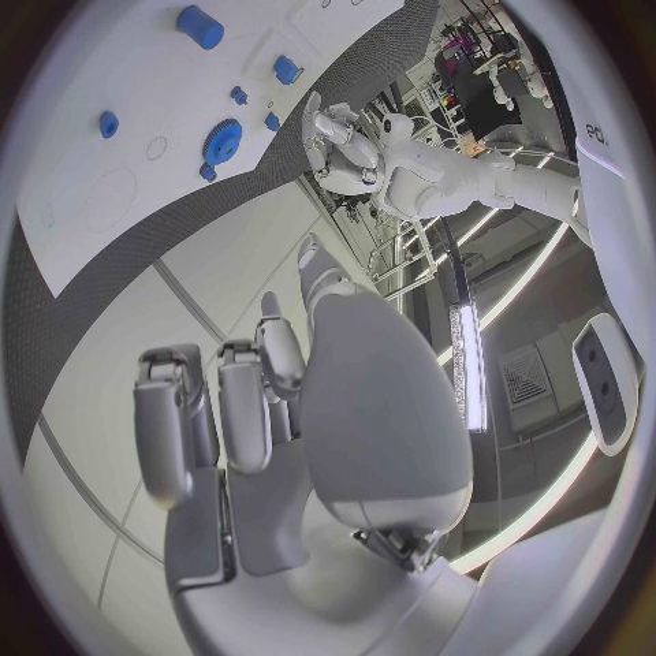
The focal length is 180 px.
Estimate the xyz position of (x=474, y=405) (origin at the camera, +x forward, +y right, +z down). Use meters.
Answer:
(0.467, 0.504, 0.204)

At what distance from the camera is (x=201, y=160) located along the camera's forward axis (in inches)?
7.67

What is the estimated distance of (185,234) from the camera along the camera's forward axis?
33.9 cm

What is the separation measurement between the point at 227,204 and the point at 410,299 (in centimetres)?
312.2

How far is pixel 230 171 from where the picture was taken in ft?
0.950

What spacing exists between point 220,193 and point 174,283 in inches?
18.00

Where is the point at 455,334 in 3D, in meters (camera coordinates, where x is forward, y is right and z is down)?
(0.586, 0.499, 0.019)

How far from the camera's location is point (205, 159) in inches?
7.34

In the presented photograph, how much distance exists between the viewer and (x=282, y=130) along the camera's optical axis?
1.000ft

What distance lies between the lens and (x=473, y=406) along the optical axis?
468mm

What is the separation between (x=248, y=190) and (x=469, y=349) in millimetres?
831

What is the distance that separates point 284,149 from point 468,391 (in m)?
0.816

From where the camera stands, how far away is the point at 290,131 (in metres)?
0.334

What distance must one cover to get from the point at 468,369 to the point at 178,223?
0.878m

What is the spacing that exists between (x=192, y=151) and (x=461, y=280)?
0.857m

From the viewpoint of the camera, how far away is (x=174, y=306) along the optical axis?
0.590 metres

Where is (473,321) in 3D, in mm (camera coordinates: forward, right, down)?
(543, 554, -17)

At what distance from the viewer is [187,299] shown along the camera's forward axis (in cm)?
63.2
